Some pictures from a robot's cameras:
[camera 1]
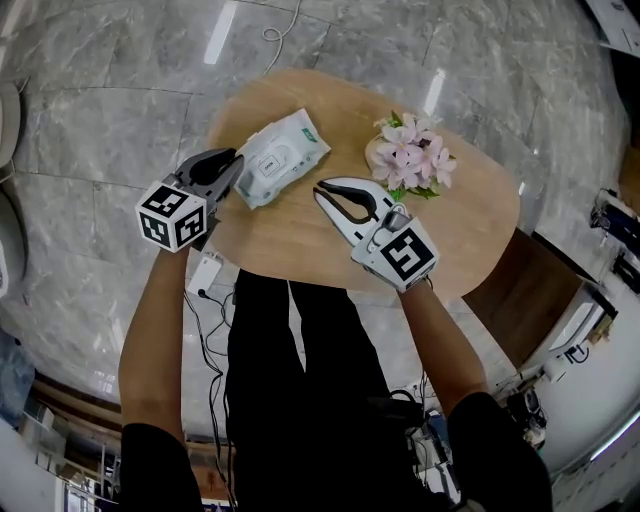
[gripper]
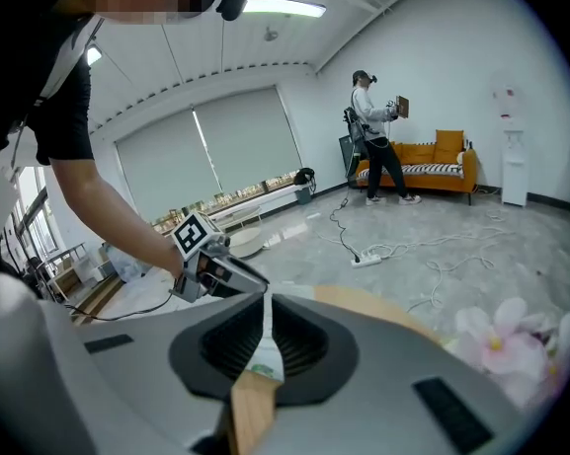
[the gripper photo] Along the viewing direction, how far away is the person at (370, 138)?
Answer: approximately 4.9 feet
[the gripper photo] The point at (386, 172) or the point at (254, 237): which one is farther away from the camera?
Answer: the point at (386, 172)
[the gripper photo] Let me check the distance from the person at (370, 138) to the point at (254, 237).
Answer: approximately 5.8 feet
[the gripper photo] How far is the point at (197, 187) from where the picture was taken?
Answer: approximately 8.0 feet
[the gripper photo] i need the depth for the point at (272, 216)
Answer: approximately 9.2 feet
